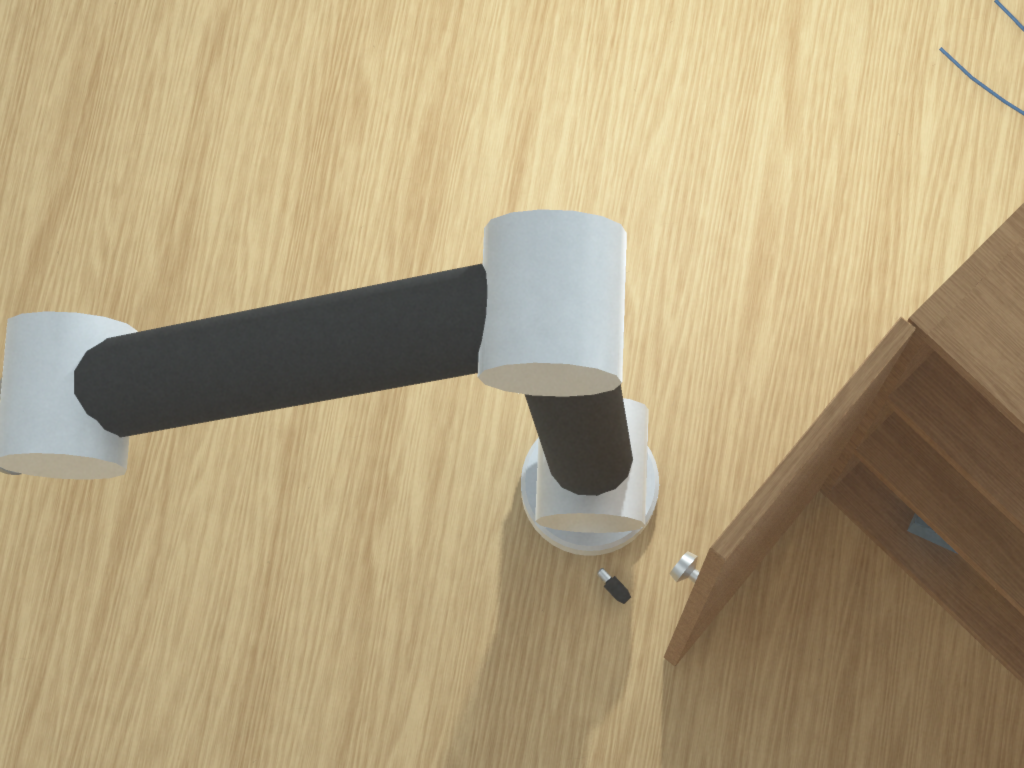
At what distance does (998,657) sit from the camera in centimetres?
233.5

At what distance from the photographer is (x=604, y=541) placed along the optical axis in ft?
7.67

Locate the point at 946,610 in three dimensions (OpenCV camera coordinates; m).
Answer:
(0.410, 0.214, 2.354)

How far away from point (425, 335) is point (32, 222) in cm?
83.6

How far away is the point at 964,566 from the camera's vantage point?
2.35 m

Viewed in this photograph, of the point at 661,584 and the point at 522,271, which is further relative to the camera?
the point at 661,584

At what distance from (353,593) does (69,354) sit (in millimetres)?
587

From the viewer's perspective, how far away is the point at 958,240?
2.44 metres

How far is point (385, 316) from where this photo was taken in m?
1.75

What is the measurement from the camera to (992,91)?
247.2 cm

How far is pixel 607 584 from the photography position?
2.35 meters

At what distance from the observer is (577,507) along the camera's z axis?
2217 millimetres

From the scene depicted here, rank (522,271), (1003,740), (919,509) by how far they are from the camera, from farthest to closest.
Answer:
(1003,740) → (919,509) → (522,271)

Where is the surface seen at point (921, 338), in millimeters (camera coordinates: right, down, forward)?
(295, -33, 1794)

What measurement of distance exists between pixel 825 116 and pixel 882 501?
0.39 metres

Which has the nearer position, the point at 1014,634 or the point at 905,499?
the point at 905,499

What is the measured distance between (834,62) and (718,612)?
570 mm
